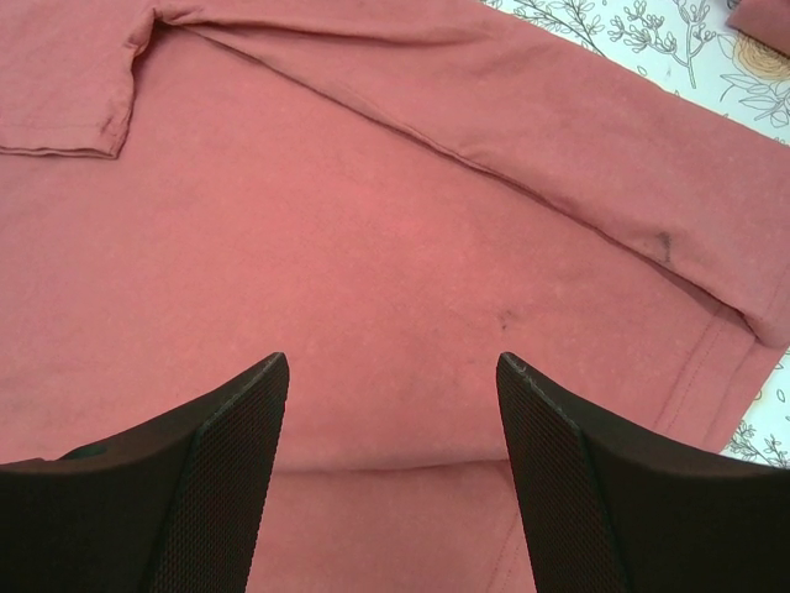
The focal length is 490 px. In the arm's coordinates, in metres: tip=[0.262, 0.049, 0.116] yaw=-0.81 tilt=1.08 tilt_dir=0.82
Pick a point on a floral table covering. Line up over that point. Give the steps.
Floral table covering: pixel (679, 43)
Going straight down, the gripper lands at: (416, 378)
Error right in the picture ≈ 0.148 m
Error up in the picture ≈ 0.181 m
Picture right, in the arm's axes = (cos(yaw), sin(yaw)) = (cos(-0.81), sin(-0.81)) = (0.689, -0.724)
Picture up, in the arm's axes = (-sin(yaw), cos(yaw)) = (0.724, 0.689)
Move = error right * picture right + error up * picture up = 0.148 * (0.689, -0.724) + 0.181 * (0.724, 0.689) = (0.233, 0.018) m
Goal = tip + move = (0.262, 0.049) + (0.233, 0.018) = (0.495, 0.067) m
Length of the move = sqrt(0.233^2 + 0.018^2) = 0.234 m
Lined up before moving (within 0.02 m)? 0.234 >= 0.02, so no
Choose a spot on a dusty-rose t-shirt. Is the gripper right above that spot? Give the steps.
Dusty-rose t-shirt: pixel (393, 192)
Going straight down, the gripper lands at: (416, 378)
Error right in the picture ≈ -0.012 m
Error up in the picture ≈ 0.102 m
Picture right, in the arm's axes = (cos(yaw), sin(yaw)) = (cos(-0.81), sin(-0.81)) = (0.689, -0.724)
Picture up, in the arm's axes = (-sin(yaw), cos(yaw)) = (0.724, 0.689)
Move = error right * picture right + error up * picture up = -0.012 * (0.689, -0.724) + 0.102 * (0.724, 0.689) = (0.066, 0.079) m
Goal = tip + move = (0.262, 0.049) + (0.066, 0.079) = (0.328, 0.128) m
Length of the move = sqrt(0.066^2 + 0.079^2) = 0.103 m
Lined up (within 0.02 m)? 0.103 >= 0.02, so no
